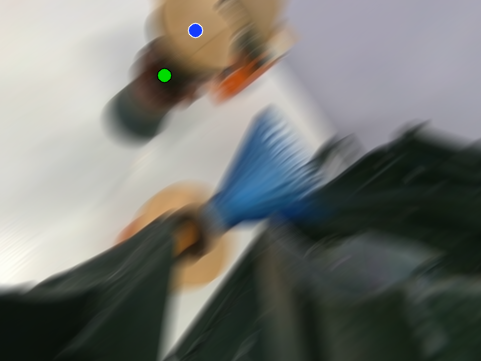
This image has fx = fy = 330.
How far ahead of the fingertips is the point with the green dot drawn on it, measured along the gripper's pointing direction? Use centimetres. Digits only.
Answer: 29.2
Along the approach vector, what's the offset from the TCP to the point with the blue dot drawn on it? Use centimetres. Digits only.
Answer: 28.8
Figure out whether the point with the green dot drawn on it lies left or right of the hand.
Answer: left
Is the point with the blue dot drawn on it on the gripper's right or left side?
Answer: left
